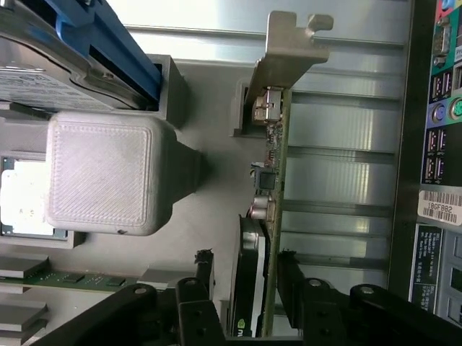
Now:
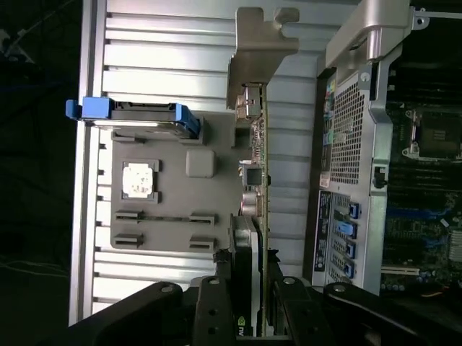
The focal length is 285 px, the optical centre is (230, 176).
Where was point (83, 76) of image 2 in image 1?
out of view
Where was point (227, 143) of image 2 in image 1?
[224, 127]
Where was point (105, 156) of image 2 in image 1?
out of view
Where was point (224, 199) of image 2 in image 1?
[214, 238]
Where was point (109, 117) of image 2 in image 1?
out of view
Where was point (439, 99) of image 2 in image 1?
out of view
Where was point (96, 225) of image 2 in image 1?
out of view
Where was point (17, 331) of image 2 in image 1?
out of view
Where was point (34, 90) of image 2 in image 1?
out of view
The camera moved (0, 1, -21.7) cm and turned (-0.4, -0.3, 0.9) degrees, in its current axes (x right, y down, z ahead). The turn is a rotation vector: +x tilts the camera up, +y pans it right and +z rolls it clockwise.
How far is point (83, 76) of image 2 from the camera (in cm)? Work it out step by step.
In image 1: out of view, so can't triangulate
Depth ≈ 42.7 cm
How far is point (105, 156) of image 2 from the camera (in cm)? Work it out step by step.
In image 1: out of view, so can't triangulate
Depth ≈ 43.2 cm
